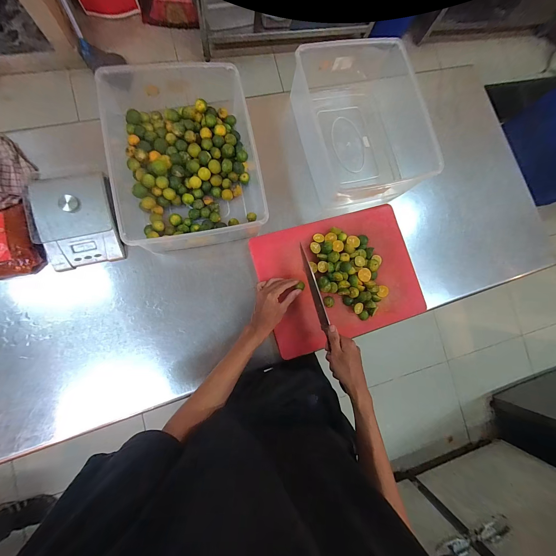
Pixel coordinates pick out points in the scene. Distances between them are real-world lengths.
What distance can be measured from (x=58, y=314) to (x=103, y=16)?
180.6 centimetres

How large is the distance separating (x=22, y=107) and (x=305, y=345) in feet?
6.50

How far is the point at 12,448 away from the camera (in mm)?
493

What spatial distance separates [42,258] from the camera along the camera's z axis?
20.80 inches

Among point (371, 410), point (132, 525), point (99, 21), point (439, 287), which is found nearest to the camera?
point (132, 525)

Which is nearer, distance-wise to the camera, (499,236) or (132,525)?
(132,525)

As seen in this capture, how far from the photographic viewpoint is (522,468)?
1.18 metres

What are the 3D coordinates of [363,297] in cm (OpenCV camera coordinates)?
(20.7, 4.7, 59.8)

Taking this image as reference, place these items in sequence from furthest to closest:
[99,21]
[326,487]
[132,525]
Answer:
[99,21], [326,487], [132,525]

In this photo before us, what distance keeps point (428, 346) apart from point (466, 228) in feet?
3.64

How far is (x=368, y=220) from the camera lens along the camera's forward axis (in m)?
0.67

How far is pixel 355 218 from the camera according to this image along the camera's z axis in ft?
2.19

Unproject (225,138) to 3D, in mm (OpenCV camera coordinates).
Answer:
(-125, -331, 586)

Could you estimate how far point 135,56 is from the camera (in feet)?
5.11

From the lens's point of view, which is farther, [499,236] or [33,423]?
[499,236]

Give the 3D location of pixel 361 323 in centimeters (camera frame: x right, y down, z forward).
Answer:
(20.4, 11.2, 60.6)

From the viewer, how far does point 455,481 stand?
4.054ft

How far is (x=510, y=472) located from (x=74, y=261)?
197.9cm

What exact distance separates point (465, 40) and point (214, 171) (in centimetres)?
230.3

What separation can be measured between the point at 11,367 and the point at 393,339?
165.7 centimetres

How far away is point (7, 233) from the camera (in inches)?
19.70

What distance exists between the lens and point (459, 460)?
4.336 feet

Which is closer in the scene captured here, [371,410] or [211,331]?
[371,410]
